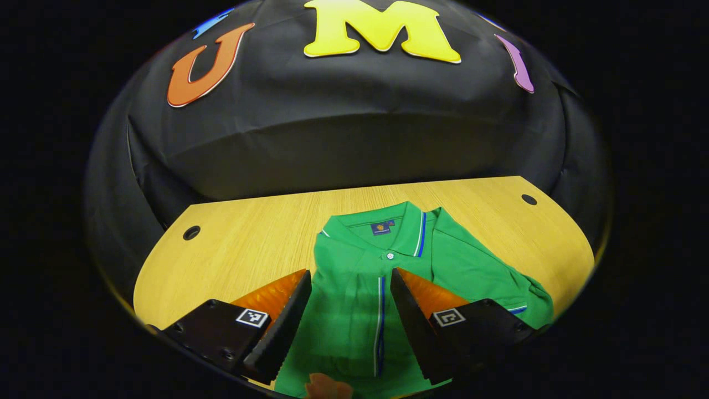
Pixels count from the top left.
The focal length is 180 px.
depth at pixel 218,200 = 37.8 centimeters
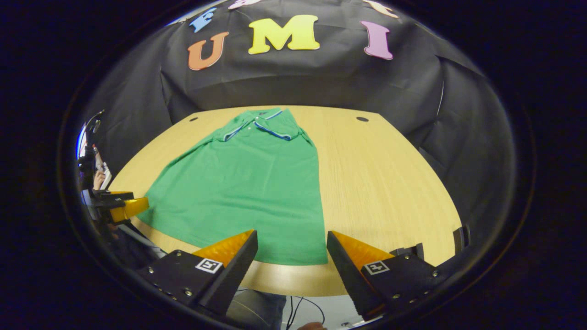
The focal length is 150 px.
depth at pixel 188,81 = 57.6 centimeters
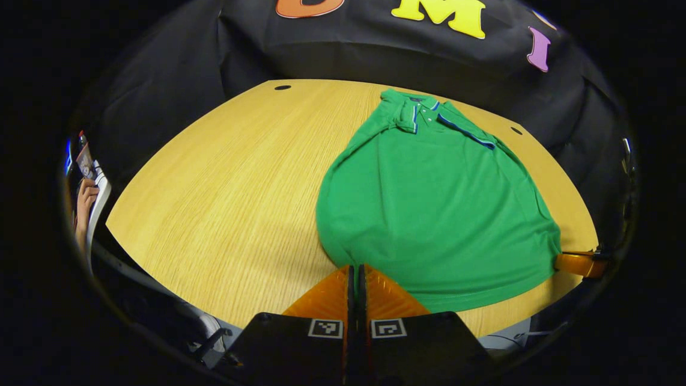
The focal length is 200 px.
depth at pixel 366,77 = 54.9 centimeters
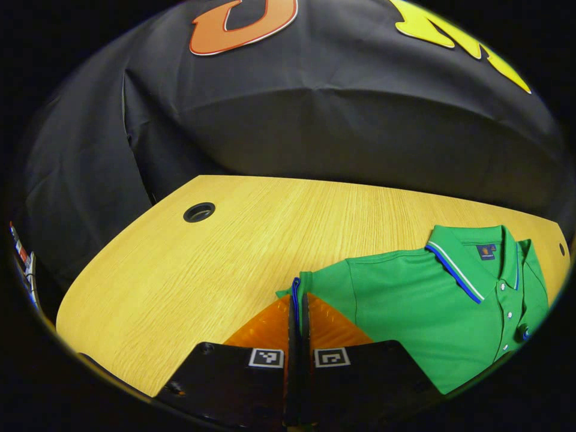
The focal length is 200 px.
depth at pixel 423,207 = 21.2 centimeters
